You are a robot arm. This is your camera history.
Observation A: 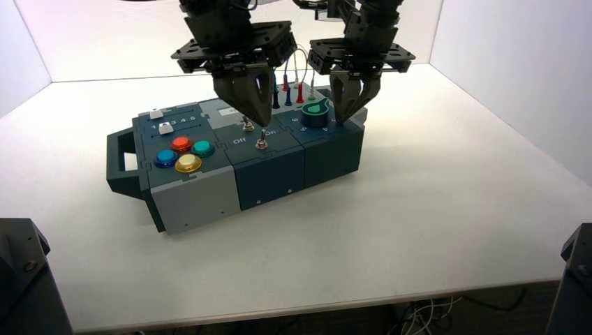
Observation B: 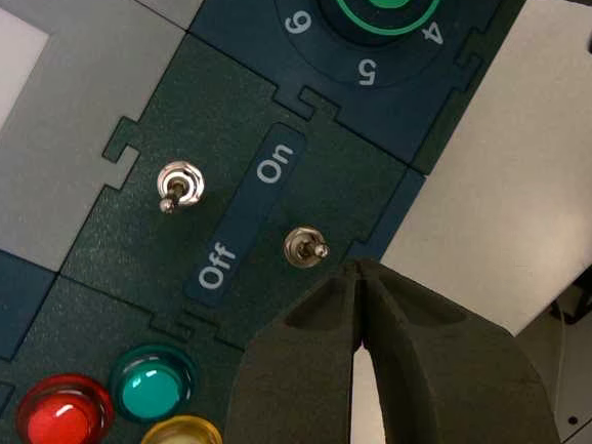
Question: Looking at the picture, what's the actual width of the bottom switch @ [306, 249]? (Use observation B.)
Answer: 1.7 cm

